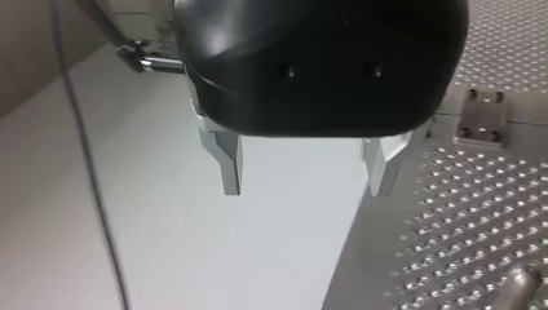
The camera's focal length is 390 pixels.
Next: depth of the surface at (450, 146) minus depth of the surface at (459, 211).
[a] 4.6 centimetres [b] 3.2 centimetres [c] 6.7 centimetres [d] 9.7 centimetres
c
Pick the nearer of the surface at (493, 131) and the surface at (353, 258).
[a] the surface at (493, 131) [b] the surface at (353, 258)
b
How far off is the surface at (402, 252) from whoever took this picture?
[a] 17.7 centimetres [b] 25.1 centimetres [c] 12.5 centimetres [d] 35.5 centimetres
d
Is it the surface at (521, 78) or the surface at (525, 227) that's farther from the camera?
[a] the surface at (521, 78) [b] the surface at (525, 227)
a
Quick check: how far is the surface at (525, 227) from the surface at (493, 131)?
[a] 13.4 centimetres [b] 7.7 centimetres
a
